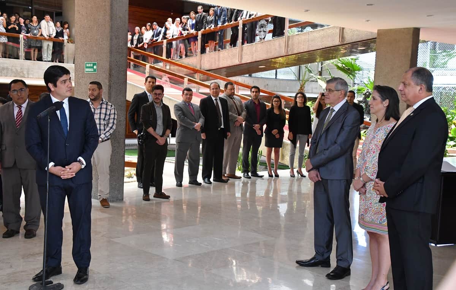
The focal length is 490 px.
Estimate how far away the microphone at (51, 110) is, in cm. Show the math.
Edges: (37, 117), (63, 102)
True size parallel to the image plane ≈ 22.3 cm
Size in pixels = √((63 - 37)² + (117 - 102)²) = 30 px
Depth = focal length × true size / size in pixels = 490 × 22.3 / 30 = 364.2 cm
